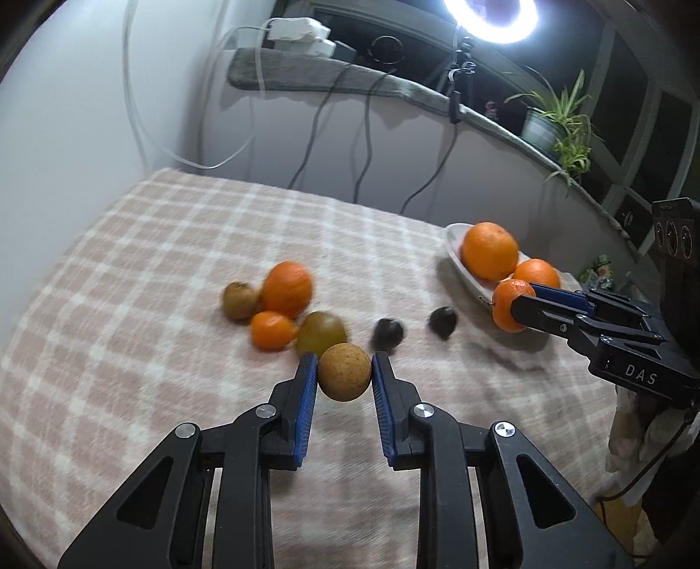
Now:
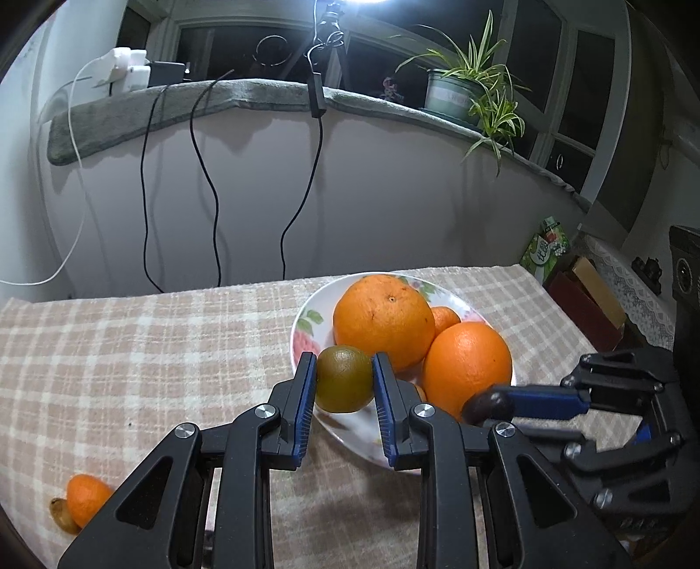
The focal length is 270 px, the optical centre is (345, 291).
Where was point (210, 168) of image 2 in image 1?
[371, 136]
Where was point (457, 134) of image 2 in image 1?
[543, 163]
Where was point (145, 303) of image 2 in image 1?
[327, 204]
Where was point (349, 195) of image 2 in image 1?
[458, 187]
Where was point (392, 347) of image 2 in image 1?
[500, 256]
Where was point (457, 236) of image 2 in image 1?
[527, 245]
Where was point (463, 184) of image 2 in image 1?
[540, 204]
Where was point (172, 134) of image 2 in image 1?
[344, 100]
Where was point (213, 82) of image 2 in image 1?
[385, 74]
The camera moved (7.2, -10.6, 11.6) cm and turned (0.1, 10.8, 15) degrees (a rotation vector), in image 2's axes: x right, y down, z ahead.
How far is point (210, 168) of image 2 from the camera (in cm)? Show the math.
Match in image 1: (371, 136)
Lens distortion: too large to triangulate
Depth by eye ≈ 31.6 cm
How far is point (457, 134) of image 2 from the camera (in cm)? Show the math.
Match in image 1: (543, 163)
Lens distortion: too large to triangulate
Depth by eye ≈ 39.8 cm
